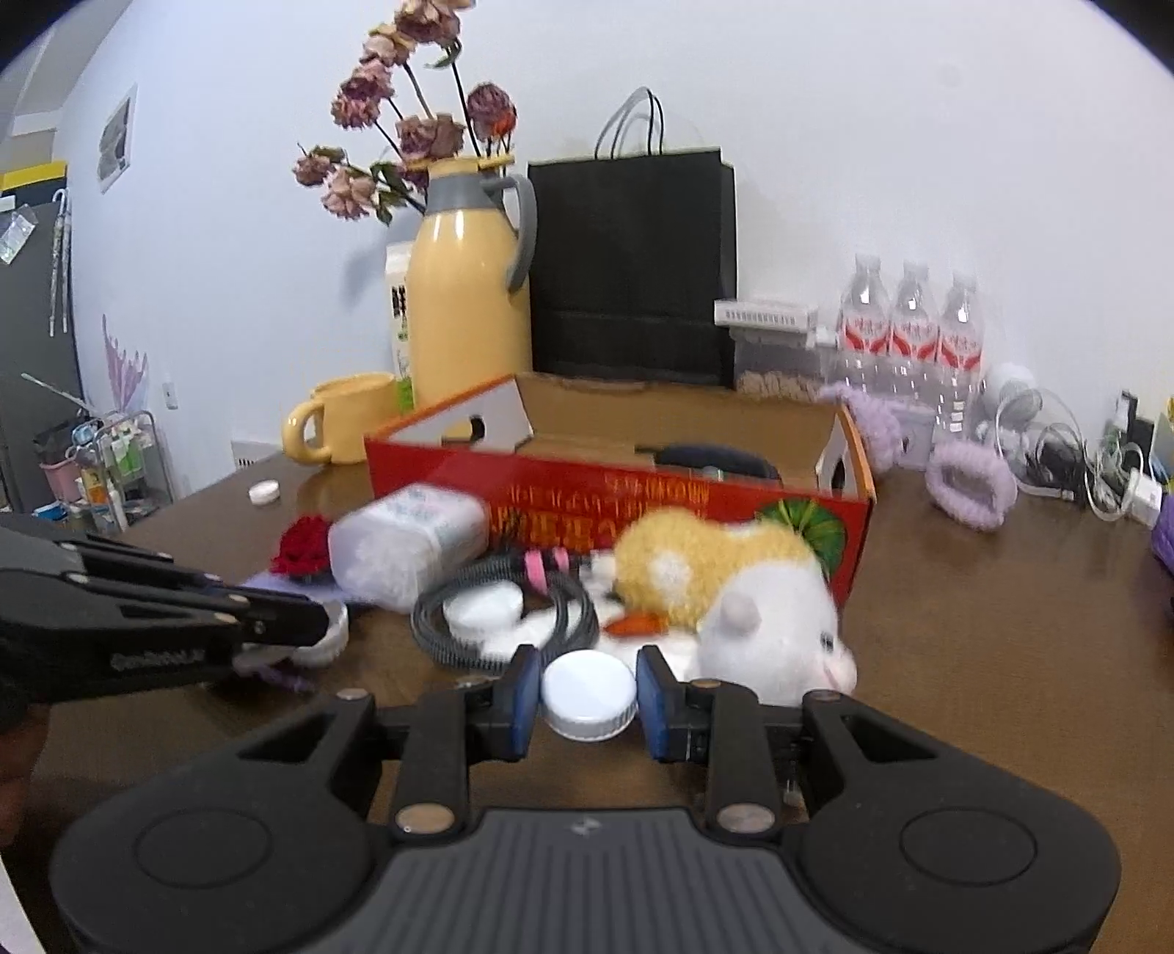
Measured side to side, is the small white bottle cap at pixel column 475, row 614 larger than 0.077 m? No.
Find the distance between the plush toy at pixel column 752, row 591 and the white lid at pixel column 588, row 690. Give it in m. Approximately 0.103 m.
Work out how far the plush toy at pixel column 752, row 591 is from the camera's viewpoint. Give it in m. Approximately 0.201 m.
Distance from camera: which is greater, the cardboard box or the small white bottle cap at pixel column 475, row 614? The cardboard box.
